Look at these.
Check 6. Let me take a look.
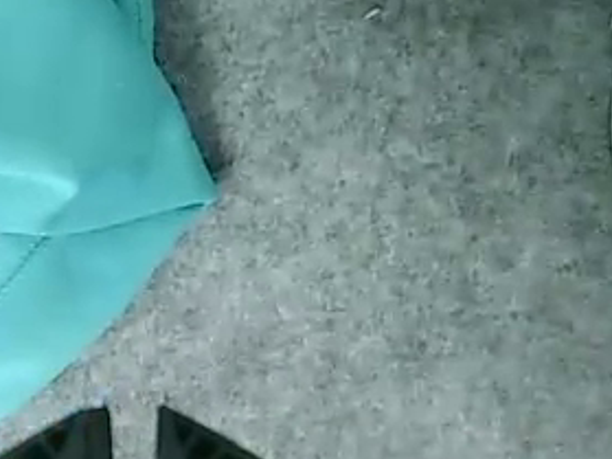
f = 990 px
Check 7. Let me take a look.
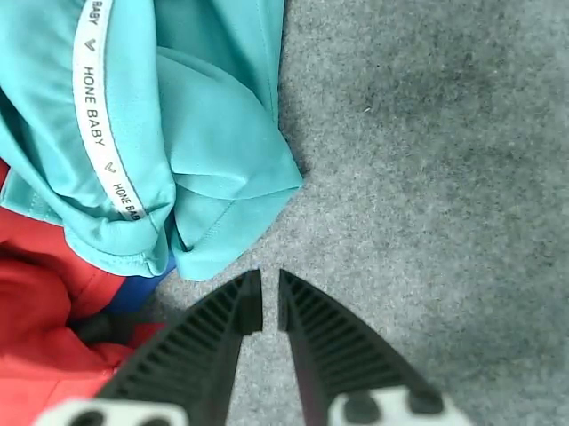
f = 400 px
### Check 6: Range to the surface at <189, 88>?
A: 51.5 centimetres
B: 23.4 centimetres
B

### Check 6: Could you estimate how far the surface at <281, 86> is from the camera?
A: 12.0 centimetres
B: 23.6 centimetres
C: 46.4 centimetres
B

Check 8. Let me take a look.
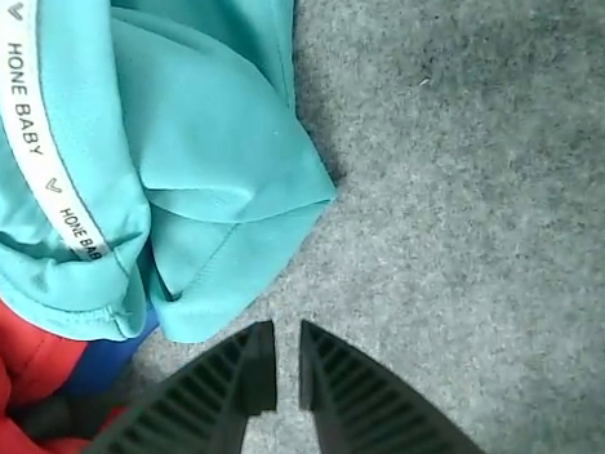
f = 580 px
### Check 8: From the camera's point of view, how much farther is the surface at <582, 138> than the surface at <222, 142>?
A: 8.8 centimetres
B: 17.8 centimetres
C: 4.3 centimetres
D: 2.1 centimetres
C

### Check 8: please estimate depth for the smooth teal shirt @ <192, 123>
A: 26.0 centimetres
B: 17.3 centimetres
B

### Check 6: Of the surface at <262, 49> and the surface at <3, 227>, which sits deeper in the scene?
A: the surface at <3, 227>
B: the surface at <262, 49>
B

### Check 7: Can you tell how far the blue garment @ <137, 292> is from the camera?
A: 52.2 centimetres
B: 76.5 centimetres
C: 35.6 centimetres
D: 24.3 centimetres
D

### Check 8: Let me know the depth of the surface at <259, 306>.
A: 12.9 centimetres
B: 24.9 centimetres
B

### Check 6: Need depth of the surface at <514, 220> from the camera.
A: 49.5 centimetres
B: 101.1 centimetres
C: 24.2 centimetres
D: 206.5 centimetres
C

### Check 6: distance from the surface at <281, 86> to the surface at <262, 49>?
1.0 centimetres.

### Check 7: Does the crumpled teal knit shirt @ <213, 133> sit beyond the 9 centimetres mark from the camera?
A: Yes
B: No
A

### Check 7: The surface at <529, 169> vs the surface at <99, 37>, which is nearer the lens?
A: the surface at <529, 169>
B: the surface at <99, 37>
B

